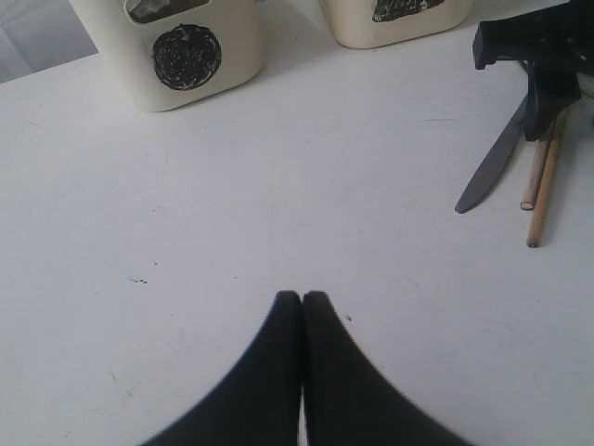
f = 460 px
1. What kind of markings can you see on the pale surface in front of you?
It has small dark specks and scuff marks scattered across it.
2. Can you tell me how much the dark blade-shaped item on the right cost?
I can't tell what it cost from this photo.
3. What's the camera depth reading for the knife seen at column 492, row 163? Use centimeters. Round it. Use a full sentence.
The z-distance from the camera to the knife seen at column 492, row 163 is 34 cm.
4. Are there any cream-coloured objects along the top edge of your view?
Yes, there are.
